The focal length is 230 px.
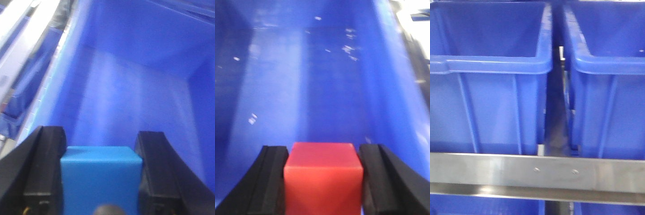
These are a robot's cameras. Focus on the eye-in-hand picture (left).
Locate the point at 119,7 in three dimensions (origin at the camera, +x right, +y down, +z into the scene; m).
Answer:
(0.027, -0.219, 0.501)

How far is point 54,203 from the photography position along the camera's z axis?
81mm

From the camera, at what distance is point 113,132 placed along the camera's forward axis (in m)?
0.476

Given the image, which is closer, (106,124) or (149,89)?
(106,124)

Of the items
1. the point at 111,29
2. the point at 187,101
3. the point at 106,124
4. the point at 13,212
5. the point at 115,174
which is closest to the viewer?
the point at 13,212

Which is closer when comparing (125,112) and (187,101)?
(125,112)

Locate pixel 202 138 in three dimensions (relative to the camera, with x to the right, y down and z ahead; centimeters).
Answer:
(20.3, 6.6, 51.9)

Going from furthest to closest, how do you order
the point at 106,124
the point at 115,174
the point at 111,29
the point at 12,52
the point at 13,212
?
the point at 111,29 → the point at 106,124 → the point at 12,52 → the point at 115,174 → the point at 13,212

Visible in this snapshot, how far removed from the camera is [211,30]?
20.32 inches

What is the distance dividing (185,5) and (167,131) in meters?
0.276

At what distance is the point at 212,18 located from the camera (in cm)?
51.0

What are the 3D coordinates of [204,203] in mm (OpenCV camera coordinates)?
(28, 28, 71)

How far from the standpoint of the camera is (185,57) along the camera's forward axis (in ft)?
1.911

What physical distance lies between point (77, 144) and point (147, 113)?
185 millimetres

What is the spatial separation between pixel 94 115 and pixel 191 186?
0.413m

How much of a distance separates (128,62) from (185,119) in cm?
20.0

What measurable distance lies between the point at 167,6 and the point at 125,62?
16.8 centimetres

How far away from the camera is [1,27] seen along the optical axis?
0.494 metres

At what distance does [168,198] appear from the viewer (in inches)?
2.95

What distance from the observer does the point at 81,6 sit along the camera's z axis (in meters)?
0.404

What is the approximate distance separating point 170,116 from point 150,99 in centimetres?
5.8

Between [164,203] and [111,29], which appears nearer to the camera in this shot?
[164,203]

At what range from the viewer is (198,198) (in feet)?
0.242
